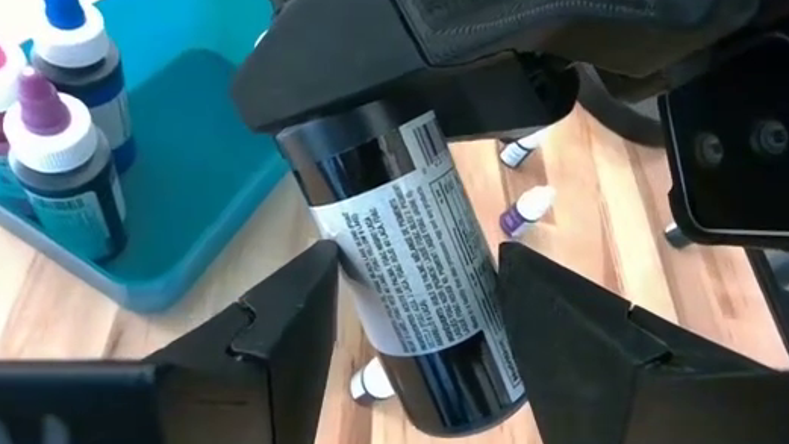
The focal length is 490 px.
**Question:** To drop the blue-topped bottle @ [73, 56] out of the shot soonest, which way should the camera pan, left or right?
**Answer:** Right.

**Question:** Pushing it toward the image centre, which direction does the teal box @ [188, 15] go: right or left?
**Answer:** Right.

